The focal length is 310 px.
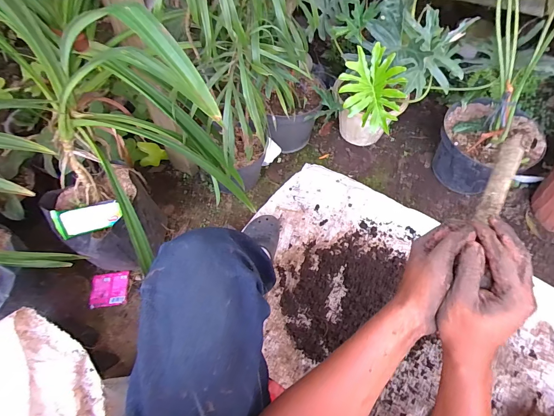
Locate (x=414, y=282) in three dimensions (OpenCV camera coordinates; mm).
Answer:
(157, 84, 355)

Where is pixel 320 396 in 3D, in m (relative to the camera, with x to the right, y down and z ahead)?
(0.049, 0.210, 0.350)

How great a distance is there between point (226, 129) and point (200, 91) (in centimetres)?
29.1

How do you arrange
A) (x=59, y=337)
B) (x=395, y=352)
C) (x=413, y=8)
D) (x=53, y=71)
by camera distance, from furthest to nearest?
(x=413, y=8) > (x=53, y=71) > (x=59, y=337) > (x=395, y=352)

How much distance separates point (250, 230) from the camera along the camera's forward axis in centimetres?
90.2

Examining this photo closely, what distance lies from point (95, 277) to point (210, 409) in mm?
628

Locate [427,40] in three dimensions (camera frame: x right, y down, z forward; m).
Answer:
(0.356, -0.397, 0.732)

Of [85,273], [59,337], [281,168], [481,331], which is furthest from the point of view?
[281,168]

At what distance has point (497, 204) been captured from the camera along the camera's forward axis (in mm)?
408

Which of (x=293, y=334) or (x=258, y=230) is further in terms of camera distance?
(x=258, y=230)

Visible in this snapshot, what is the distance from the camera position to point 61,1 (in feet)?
1.739

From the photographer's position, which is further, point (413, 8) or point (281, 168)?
point (281, 168)

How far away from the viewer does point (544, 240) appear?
3.061 ft

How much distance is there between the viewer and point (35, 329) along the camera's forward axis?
452 mm

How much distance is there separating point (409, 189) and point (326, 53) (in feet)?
2.606

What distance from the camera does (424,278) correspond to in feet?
1.136

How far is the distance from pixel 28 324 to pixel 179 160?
641 mm

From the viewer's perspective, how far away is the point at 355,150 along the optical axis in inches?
44.15

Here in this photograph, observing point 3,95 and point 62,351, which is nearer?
point 62,351

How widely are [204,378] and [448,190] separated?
962 millimetres

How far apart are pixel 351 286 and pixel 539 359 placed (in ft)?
1.531

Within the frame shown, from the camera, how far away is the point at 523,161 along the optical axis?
2.760 ft

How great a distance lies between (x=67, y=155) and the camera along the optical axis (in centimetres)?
64.2
